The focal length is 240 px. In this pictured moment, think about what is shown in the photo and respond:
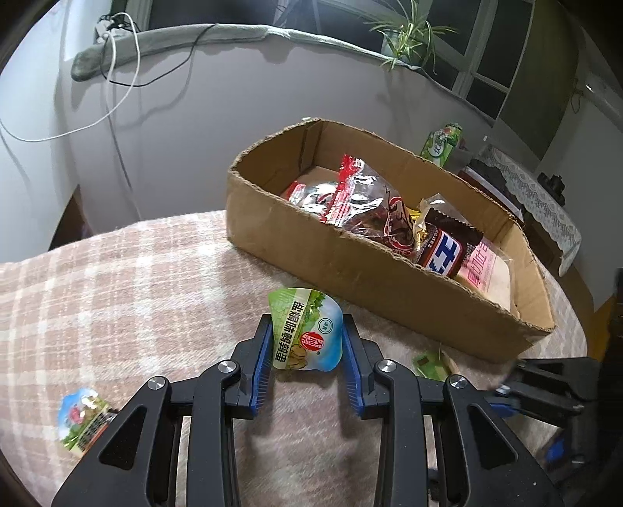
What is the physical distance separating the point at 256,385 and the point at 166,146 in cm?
55.8

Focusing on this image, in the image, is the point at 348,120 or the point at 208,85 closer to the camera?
the point at 208,85

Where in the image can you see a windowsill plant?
(409,35)

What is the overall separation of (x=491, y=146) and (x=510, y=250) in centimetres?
115.3

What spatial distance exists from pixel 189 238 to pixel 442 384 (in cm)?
18.0

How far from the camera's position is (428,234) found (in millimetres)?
127

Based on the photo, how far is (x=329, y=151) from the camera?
25.0 cm

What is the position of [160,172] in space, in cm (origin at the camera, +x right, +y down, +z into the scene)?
(-35.4, -21.0, 47.1)

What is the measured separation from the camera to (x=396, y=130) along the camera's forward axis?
2.167 ft

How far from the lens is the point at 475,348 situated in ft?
0.45

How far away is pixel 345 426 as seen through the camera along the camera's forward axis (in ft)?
0.35

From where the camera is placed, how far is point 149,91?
0.32m

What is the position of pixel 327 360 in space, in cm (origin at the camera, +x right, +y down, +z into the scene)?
(0.9, 4.8, 10.7)

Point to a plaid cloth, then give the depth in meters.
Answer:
(116, 296), 0.119 meters

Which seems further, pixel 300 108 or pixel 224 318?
pixel 300 108

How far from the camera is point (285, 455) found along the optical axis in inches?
3.55

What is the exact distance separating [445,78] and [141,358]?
2.26m

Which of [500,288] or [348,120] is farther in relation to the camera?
[348,120]

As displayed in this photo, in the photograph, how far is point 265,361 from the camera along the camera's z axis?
0.291 ft
